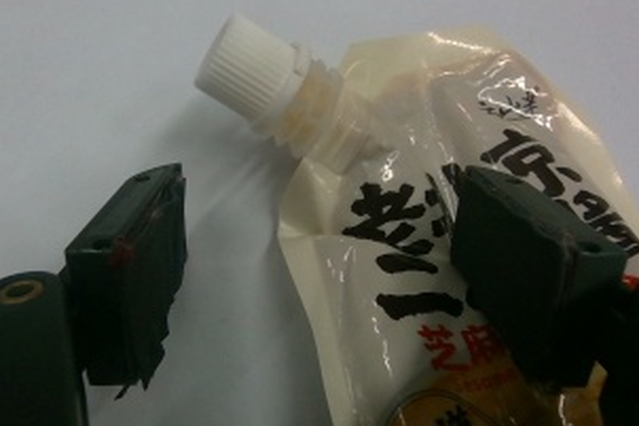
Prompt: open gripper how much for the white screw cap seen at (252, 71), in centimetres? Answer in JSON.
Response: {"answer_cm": 1.9}

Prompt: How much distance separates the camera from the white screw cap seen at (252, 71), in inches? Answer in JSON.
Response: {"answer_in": 3.5}

